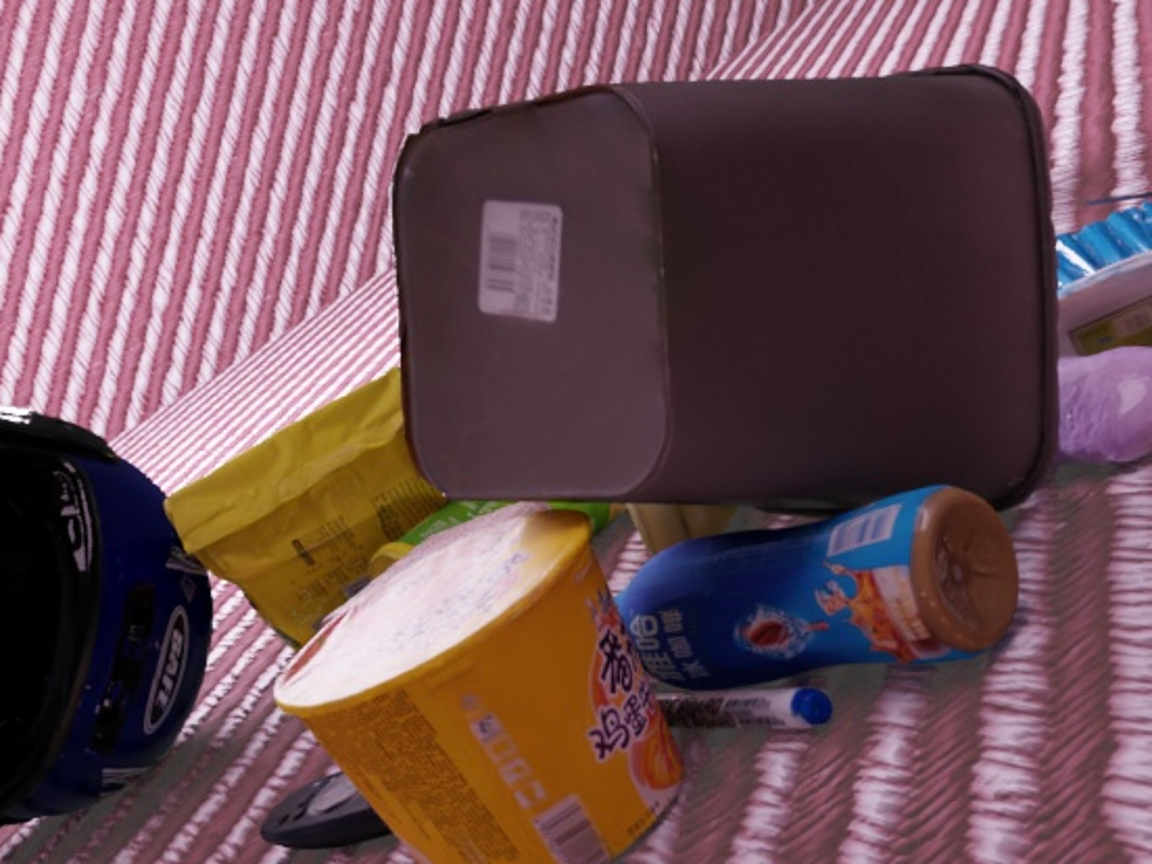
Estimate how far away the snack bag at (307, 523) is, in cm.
112.5
